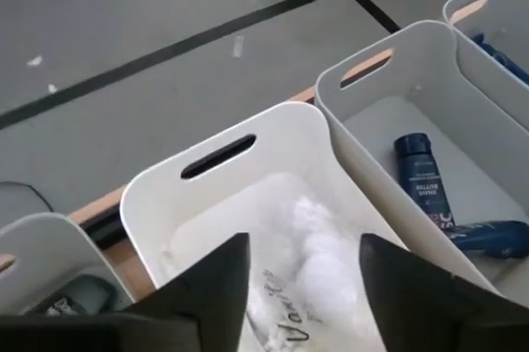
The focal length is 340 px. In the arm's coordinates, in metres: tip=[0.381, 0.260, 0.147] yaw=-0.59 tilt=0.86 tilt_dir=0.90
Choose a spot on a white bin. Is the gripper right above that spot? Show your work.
White bin: pixel (508, 179)
Where the gripper would land: (283, 299)
Offset right in the image ~ 0.198 m
Offset up in the image ~ 0.111 m
Image right, in the arm's axes = (cos(yaw), sin(yaw)) = (cos(-0.59), sin(-0.59)) = (0.831, -0.556)
Image up, in the arm's axes = (-sin(yaw), cos(yaw)) = (0.556, 0.831)
Move = offset right * image right + offset up * image up = 0.198 * (0.831, -0.556) + 0.111 * (0.556, 0.831) = (0.226, -0.018) m
Goal = tip + move = (0.381, 0.260) + (0.226, -0.018) = (0.607, 0.242) m
Distance to move = sqrt(0.226**2 + (-0.018)**2) = 0.227 m
Lined up (within 0.02 m)? 0.227 >= 0.02, so no
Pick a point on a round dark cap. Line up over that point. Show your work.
Round dark cap: pixel (412, 145)
Where the gripper would land: (283, 299)
Offset right in the image ~ 0.113 m
Offset up in the image ~ 0.133 m
Image right, in the arm's axes = (cos(yaw), sin(yaw)) = (cos(-0.59), sin(-0.59)) = (0.831, -0.556)
Image up, in the arm's axes = (-sin(yaw), cos(yaw)) = (0.556, 0.831)
Move = offset right * image right + offset up * image up = 0.113 * (0.831, -0.556) + 0.133 * (0.556, 0.831) = (0.168, 0.048) m
Goal = tip + move = (0.381, 0.260) + (0.168, 0.048) = (0.549, 0.308) m
Distance to move = sqrt(0.168**2 + 0.048**2) = 0.175 m
Already lined up (within 0.02 m)? 0.175 >= 0.02, so no
